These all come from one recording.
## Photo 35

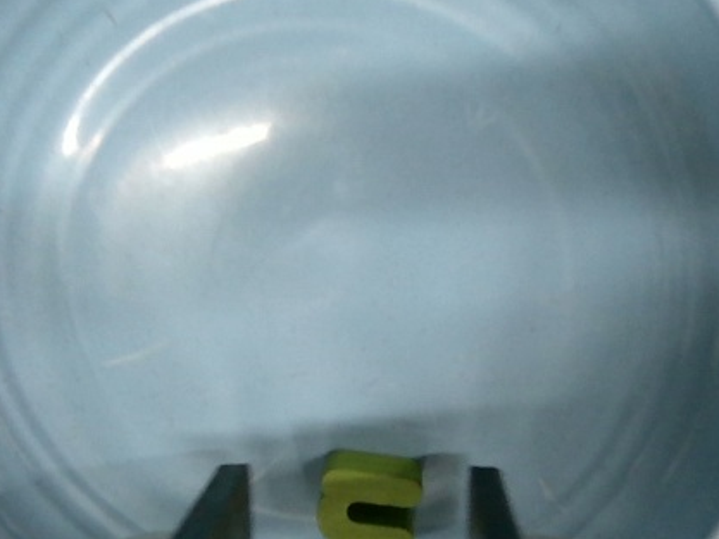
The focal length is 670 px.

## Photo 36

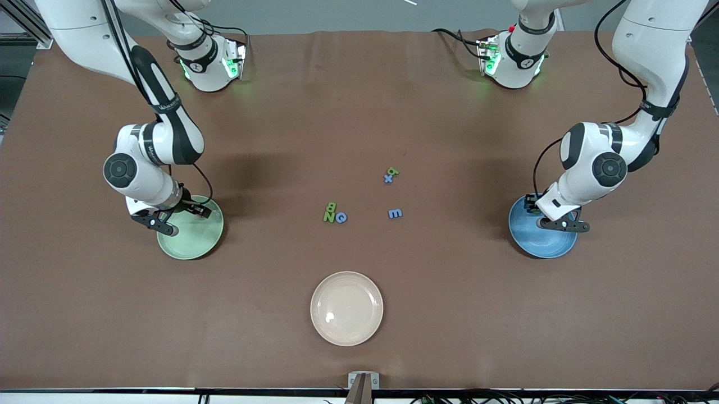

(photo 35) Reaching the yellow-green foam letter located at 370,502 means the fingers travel 4 millimetres right, 9 millimetres up and 6 millimetres back.
